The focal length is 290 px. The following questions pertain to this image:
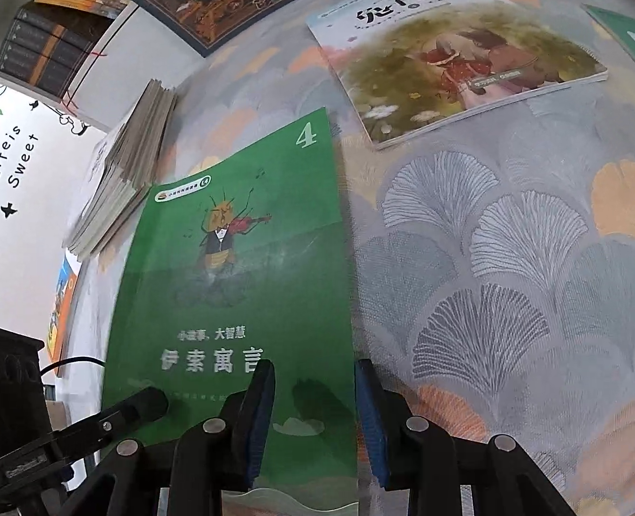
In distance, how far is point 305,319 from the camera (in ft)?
0.42

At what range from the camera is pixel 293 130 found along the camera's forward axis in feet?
0.59

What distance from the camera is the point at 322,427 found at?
0.11m

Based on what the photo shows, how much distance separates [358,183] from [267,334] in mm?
86

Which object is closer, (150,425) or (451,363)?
(451,363)

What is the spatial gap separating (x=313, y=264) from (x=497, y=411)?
0.10m

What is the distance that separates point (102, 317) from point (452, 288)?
33.7 centimetres

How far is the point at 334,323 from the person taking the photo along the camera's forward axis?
0.12 meters

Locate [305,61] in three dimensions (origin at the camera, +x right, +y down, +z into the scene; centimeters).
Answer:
(-0.9, -16.7, 20.9)

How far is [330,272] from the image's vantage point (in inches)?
5.25

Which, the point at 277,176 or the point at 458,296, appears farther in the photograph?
the point at 277,176

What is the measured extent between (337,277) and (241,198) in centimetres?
8.6

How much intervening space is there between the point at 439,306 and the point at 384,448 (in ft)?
0.20

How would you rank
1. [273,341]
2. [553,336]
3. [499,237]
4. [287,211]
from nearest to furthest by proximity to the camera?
[553,336] → [499,237] → [273,341] → [287,211]

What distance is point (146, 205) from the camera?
0.750 ft

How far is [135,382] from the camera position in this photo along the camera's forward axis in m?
0.15

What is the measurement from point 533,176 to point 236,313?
0.16 metres

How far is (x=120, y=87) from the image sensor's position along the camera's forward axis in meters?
0.41

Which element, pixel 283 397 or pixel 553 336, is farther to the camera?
pixel 283 397

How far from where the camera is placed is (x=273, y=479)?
109 mm

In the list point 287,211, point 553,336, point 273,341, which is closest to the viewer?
point 553,336

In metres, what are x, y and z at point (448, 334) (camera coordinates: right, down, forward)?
(0.050, 0.028, 0.102)

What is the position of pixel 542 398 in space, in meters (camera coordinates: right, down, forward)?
(0.083, 0.047, 0.075)
